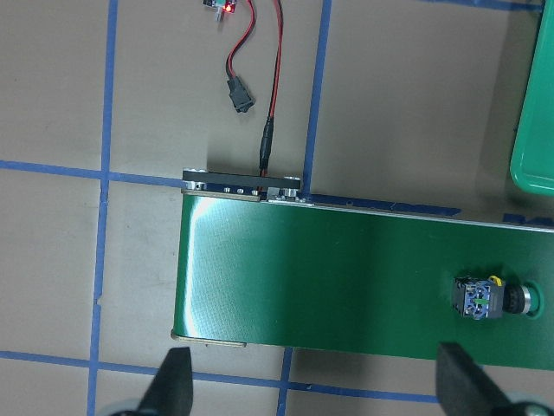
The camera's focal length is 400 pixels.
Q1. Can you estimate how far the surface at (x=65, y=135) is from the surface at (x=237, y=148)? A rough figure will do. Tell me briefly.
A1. Taking depth into account, the surface at (x=237, y=148) and the surface at (x=65, y=135) are 20 cm apart.

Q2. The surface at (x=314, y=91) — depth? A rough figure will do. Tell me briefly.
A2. The camera sees the surface at (x=314, y=91) at a depth of 46 cm.

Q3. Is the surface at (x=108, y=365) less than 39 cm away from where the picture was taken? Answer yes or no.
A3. No

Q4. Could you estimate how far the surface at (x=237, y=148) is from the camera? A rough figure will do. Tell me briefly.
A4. The distance from the camera to the surface at (x=237, y=148) is 47 cm.

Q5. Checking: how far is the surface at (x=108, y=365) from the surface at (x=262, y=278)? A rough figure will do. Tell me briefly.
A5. The distance separating the surface at (x=108, y=365) and the surface at (x=262, y=278) is roughly 25 cm.

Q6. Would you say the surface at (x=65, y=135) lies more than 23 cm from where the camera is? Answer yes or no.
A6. Yes

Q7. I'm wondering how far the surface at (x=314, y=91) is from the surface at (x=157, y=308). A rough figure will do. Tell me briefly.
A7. The surface at (x=157, y=308) and the surface at (x=314, y=91) are 32 cm apart.

